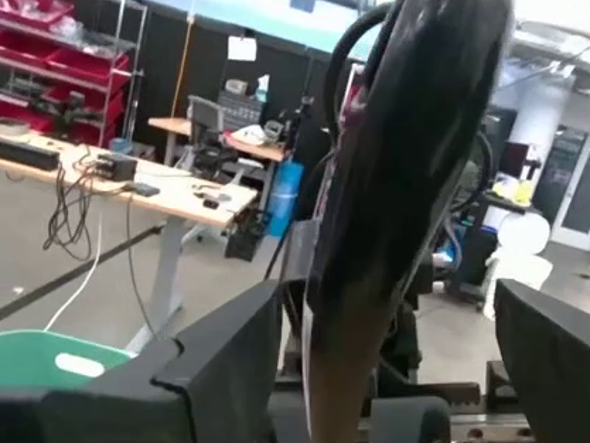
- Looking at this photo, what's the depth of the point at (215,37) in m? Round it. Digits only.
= 4.6
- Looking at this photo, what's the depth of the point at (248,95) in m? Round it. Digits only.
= 4.5
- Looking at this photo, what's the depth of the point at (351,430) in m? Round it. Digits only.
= 0.1
